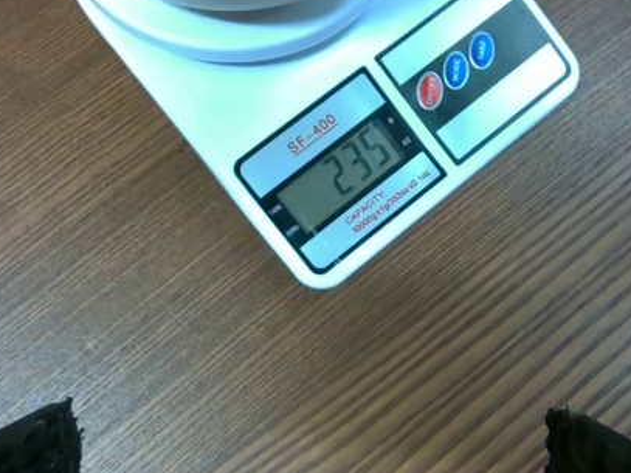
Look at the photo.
Is it an upward or downward move in the gripper's image to point at the scale at (x=510, y=70)?
Answer: up
The scale at (x=510, y=70) — left of the gripper or not?
Answer: no
How far in front of the end effector tip, along its axis, is the scale at (x=510, y=70) (inches)? Just the number.
Answer: 6
